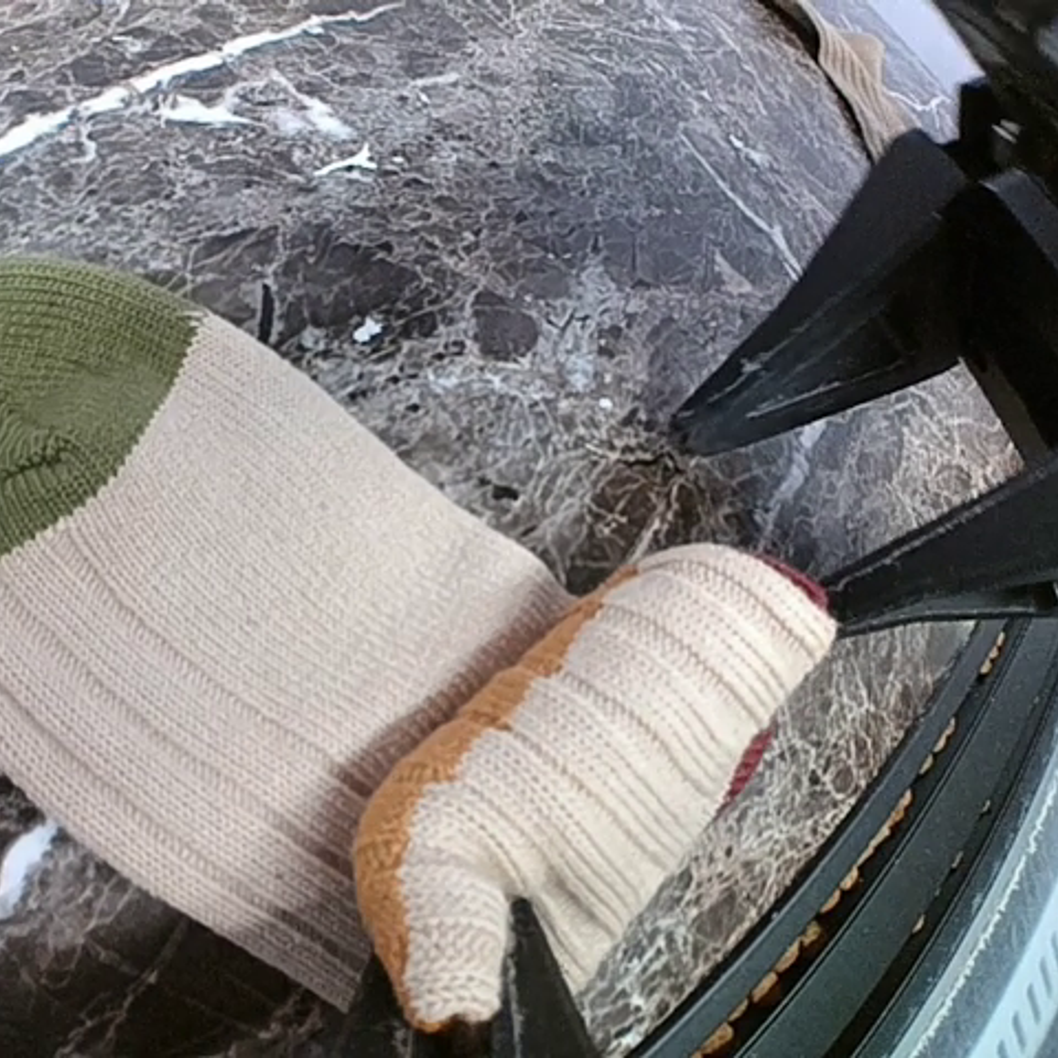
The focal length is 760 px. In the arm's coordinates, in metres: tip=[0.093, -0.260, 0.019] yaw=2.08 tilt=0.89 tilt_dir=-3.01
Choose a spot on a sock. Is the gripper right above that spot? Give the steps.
Sock: at (190, 605)
Spot straight below the gripper: (424, 922)
Gap right in the image ≈ -0.038 m
Gap up in the image ≈ 0.044 m
Image right, in the arm's axes = (cos(yaw), sin(yaw)) = (cos(2.08), sin(2.08)) = (-0.487, 0.873)
Image up, in the arm's axes = (-sin(yaw), cos(yaw)) = (-0.873, -0.487)
Move = gap right · image right + gap up · image up = -0.038 · (-0.487, 0.873) + 0.044 · (-0.873, -0.487) = (-0.020, -0.055) m
New position = tip + move = (0.093, -0.260) + (-0.020, -0.055) = (0.073, -0.315) m
Length of the move = √((-0.020)² + (-0.055)²) = 0.059 m
Lined up (within 0.02 m)? 0.059 ≥ 0.02, so no
